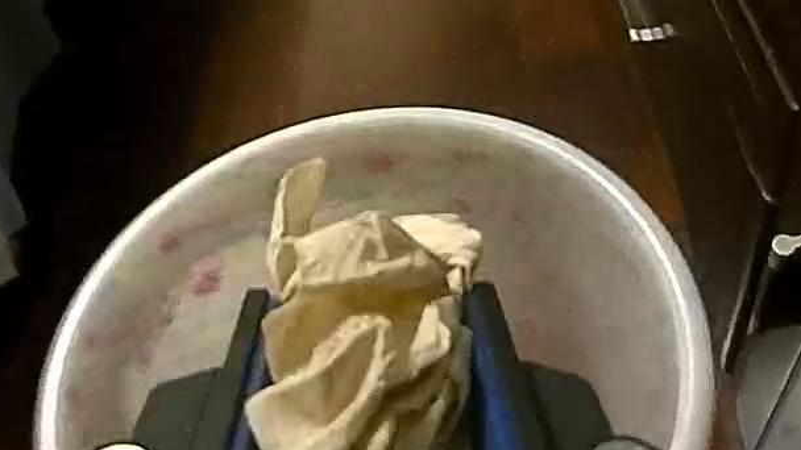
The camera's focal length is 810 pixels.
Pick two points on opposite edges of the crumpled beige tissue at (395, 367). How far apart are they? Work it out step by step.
Real size: about 2.7 cm
Endpoints: (262, 349), (469, 378)
Size in the image = sqrt((469 - 262)^2 + (378 - 349)^2) = 209 px
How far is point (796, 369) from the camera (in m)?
0.382
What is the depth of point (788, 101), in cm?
35.9
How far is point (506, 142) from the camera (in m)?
0.291
